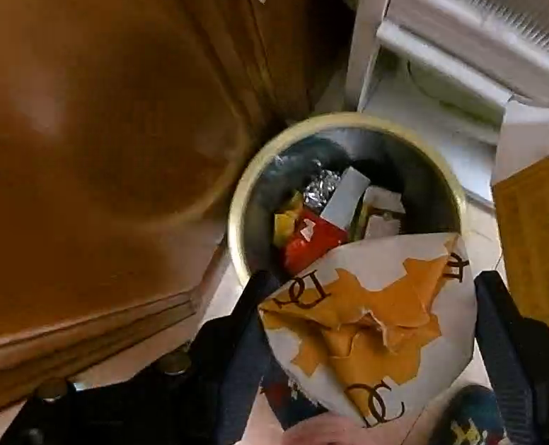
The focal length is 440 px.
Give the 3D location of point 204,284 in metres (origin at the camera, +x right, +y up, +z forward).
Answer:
(-0.090, -0.078, 0.542)

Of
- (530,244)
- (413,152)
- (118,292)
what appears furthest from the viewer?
(413,152)

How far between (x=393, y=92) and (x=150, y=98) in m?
0.412

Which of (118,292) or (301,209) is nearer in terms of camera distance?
(118,292)

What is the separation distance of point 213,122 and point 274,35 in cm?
7.8

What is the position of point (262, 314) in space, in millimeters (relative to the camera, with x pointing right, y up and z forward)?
(-3, -21, 99)

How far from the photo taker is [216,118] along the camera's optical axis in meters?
0.303

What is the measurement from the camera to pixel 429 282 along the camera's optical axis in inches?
3.84

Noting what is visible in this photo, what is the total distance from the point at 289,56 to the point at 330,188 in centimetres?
24.6

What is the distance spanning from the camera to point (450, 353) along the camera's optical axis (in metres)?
0.093

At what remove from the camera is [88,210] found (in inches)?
8.09

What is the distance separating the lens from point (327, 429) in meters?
0.524

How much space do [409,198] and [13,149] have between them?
1.563 ft

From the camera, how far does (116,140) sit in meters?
0.198

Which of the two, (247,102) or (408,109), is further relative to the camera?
(408,109)

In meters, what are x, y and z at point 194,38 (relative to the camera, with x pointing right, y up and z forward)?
(-0.044, 0.092, 0.209)

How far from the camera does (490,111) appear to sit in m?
0.352

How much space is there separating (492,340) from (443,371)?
0.014 m

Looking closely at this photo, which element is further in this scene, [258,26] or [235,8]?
[258,26]

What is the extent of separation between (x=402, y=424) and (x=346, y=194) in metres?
0.368

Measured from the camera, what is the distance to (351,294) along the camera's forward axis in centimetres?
9.5

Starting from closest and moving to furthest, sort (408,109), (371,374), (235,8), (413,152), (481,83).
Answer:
(371,374), (235,8), (481,83), (413,152), (408,109)

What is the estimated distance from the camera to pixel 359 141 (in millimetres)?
493
